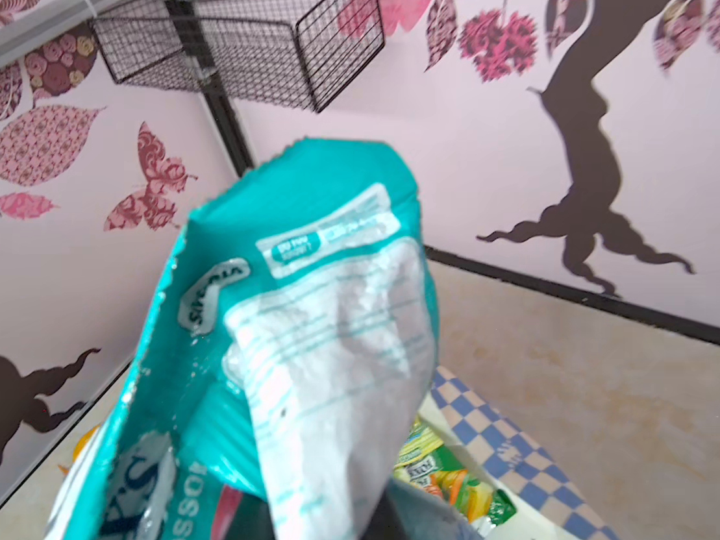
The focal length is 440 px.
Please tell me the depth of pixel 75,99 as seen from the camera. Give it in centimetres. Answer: about 55.4cm
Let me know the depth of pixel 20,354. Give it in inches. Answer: about 23.2in
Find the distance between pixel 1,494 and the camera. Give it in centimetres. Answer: about 62.0cm
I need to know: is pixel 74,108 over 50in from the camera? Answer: no
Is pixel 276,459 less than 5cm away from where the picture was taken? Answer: no
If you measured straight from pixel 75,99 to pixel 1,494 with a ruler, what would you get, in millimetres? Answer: about 552mm
